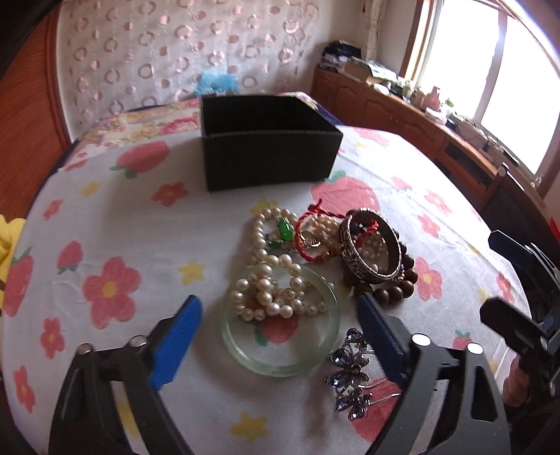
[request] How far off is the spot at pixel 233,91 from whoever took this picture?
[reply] 60.7 inches.
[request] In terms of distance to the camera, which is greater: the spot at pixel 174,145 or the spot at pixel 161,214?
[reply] The spot at pixel 174,145.
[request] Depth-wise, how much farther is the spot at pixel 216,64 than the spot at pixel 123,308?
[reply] 50.1 inches.
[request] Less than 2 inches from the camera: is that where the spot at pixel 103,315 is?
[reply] No.
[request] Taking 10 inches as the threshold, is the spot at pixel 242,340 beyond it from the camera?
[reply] No.
